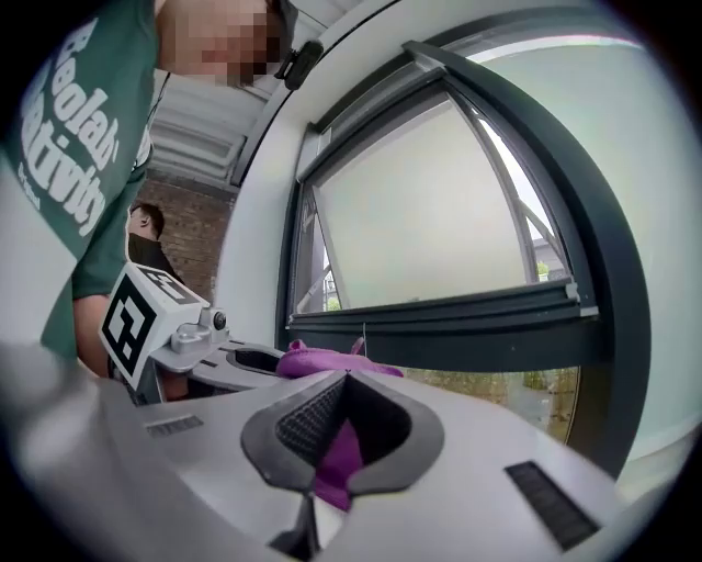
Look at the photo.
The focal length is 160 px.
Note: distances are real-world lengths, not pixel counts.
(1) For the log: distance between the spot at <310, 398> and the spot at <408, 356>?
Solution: 0.276 m
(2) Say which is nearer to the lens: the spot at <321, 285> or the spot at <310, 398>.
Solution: the spot at <310, 398>
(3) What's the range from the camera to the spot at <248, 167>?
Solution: 1.369 m
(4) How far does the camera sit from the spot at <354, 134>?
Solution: 0.532 m
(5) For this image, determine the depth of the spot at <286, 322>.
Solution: 0.645 m
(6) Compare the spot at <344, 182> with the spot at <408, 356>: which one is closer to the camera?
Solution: the spot at <408, 356>
